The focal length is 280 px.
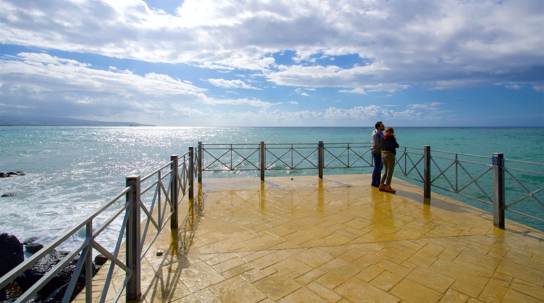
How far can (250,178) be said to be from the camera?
933 centimetres

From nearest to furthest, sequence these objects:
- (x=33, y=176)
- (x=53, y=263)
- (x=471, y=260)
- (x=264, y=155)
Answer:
(x=471, y=260) → (x=53, y=263) → (x=264, y=155) → (x=33, y=176)

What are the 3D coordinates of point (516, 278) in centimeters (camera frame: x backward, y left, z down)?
(-313, -268, 139)

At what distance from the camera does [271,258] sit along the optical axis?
3.62 meters

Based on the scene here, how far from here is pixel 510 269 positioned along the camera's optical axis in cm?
332

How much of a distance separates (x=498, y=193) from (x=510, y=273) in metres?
2.01

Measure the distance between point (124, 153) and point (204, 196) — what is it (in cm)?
3196

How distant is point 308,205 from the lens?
6.12 m

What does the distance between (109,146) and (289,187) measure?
45838 mm

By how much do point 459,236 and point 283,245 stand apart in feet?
8.90

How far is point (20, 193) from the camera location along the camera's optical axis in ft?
41.4

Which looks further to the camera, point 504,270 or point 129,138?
point 129,138

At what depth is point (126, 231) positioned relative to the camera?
106 inches

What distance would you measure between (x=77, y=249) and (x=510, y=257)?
4.71m

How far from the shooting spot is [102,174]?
18.5m

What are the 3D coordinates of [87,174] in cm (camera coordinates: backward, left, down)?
(-1791, 1163, 146)

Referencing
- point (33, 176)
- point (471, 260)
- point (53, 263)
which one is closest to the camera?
point (471, 260)

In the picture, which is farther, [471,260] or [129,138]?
[129,138]

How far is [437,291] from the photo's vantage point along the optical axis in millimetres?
2891

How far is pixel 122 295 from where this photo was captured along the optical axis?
2877 millimetres

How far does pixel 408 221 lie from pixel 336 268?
2372mm

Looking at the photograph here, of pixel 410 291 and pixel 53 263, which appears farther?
pixel 53 263

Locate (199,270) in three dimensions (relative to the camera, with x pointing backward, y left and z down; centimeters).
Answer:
(-333, 85, 140)
